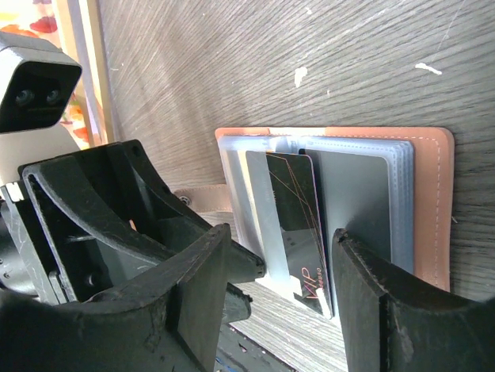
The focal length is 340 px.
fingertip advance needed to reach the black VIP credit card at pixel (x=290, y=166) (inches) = 1.2
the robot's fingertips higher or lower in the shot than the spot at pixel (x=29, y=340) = higher
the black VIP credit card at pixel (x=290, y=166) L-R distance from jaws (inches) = 0.2 to the right
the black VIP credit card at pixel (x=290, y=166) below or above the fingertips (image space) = above
